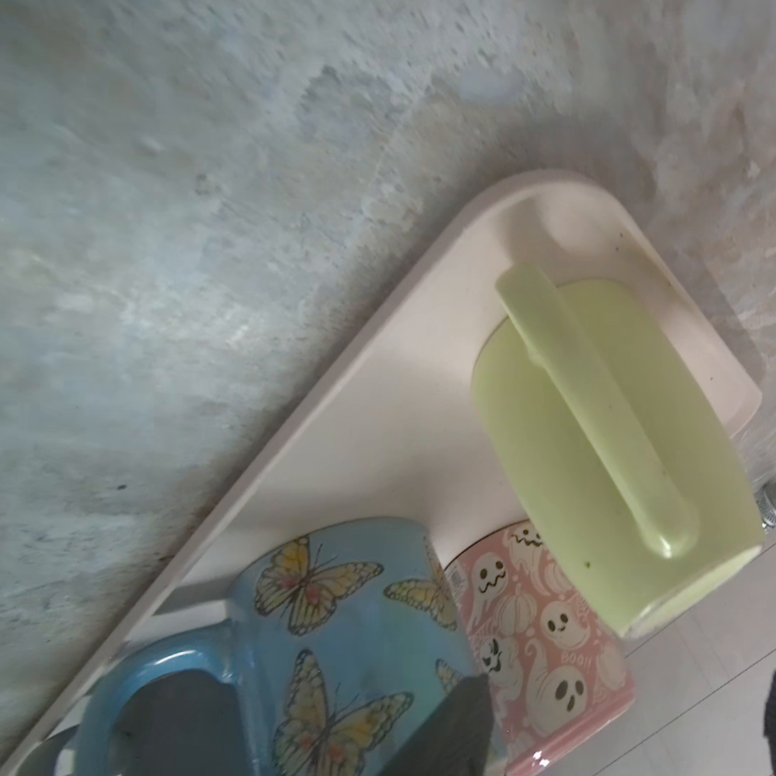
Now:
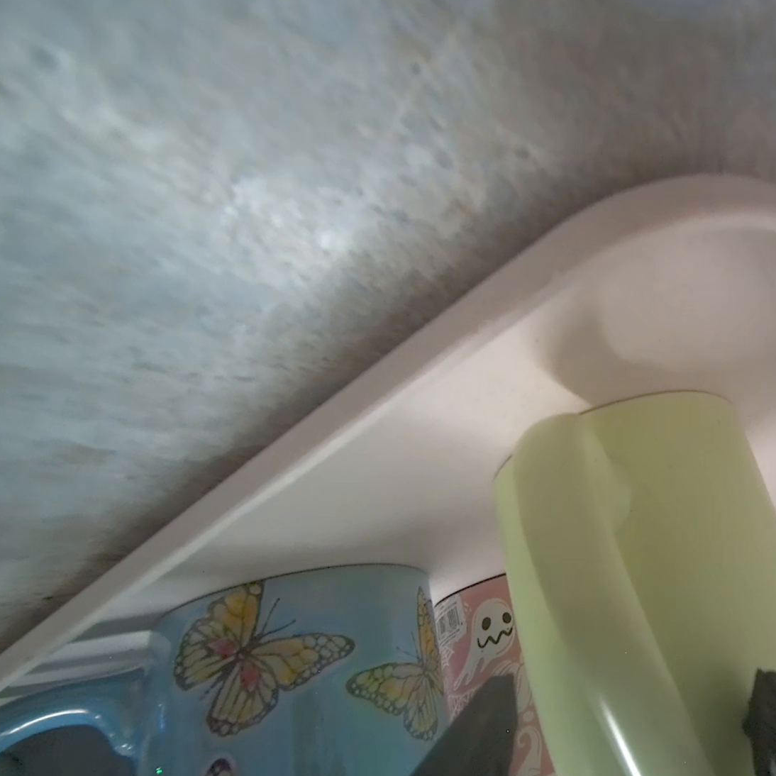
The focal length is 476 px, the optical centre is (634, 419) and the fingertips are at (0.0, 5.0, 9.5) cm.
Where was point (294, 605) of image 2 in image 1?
[334, 547]
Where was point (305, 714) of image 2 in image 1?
[358, 613]
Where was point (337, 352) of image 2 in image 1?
[352, 314]
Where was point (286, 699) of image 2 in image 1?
[342, 605]
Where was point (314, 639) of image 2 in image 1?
[354, 566]
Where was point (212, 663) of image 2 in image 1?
[282, 593]
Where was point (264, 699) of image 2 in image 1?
[326, 607]
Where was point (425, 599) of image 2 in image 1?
[431, 546]
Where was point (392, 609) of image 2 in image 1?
[406, 547]
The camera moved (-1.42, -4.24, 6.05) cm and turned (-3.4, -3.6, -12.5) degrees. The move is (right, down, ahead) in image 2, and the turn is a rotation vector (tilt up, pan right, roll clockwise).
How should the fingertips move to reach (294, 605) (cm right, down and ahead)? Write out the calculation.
In image 1: (334, 547)
Lens distortion: small
With the camera's turn undone = (334, 547) rotated by (3.4, 3.6, 12.5) degrees = (360, 452)
Parallax in y = 452 - 605 = -153 px
Pixels from centre = 452 - 419 = 33 px
Depth = (focal length * move down - pixels from centre * move ahead) / parallax = (476 * (-4.24) - 33 * 6.05) / (-153) = (-2018.24 - 199.65) / (-153) = -2217.89 / (-153) = 14.5 cm
Right of the camera ≈ -10.4 cm
Down from the camera ≈ 5.3 cm
From the fingertips = (right, down, depth) - fingertips = (-10.4, 5.3, 14.5) - (0.0, 5.0, 9.5) = (-10.4, 0.3, 5.0) cm
Would the fingertips close on that exact spot? no
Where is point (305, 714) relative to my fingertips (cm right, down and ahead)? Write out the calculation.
In image 1: (358, 613)
Lens distortion: small
With the camera's turn undone = (358, 613) rotated by (3.4, 3.6, 12.5) degrees = (371, 518)
Parallax in y = 518 - 714 = -196 px
Pixels from centre = 518 - 419 = 99 px
Depth = (focal length * move down - pixels from centre * move ahead) / parallax = (476 * (-4.24) - 99 * 6.05) / (-196) = (-2018.24 - 598.95) / (-196) = -2617.19 / (-196) = 13.4 cm
Right of the camera ≈ -9.3 cm
Down from the camera ≈ 7.8 cm
From the fingertips = (right, down, depth) - fingertips = (-9.3, 7.8, 13.4) - (0.0, 5.0, 9.5) = (-9.3, 2.8, 3.9) cm
Would the fingertips close on that exact spot? no
